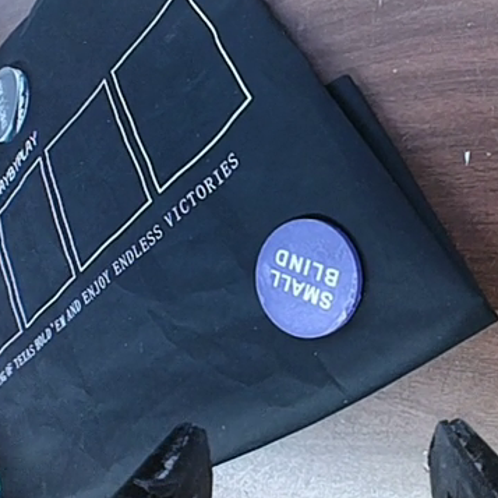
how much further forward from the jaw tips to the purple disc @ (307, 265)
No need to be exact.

9 centimetres

